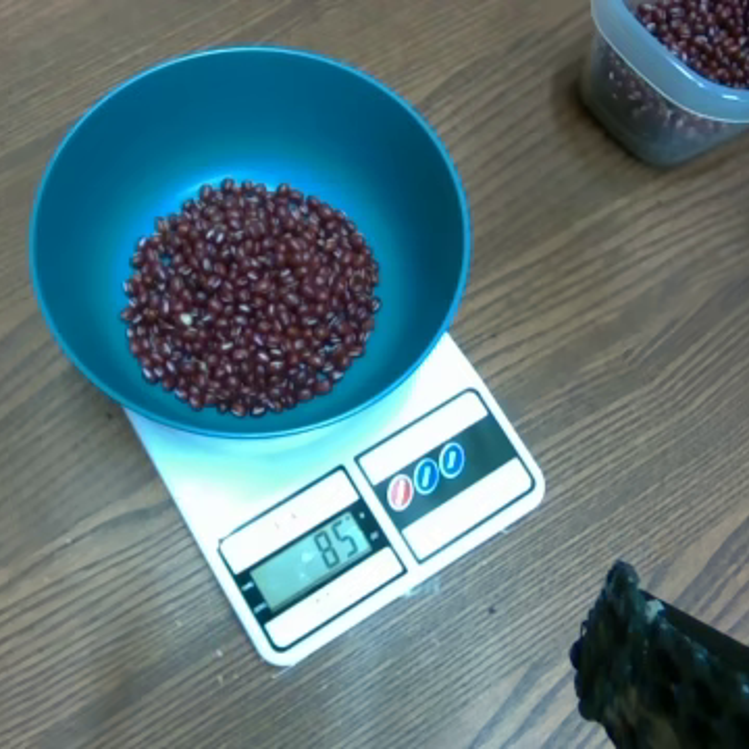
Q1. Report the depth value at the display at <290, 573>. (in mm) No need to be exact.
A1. 301 millimetres.

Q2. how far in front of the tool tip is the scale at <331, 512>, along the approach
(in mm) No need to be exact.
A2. 179 millimetres.

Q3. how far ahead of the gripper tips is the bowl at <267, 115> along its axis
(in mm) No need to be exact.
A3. 261 millimetres.

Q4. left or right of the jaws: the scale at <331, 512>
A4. Right.

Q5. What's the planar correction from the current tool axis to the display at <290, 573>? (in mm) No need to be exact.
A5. Right: 6 millimetres, down: 139 millimetres.

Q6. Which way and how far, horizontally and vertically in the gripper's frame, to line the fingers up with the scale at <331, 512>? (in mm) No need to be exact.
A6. Right: 25 millimetres, down: 119 millimetres.

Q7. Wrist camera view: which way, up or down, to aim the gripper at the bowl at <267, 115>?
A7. Up.

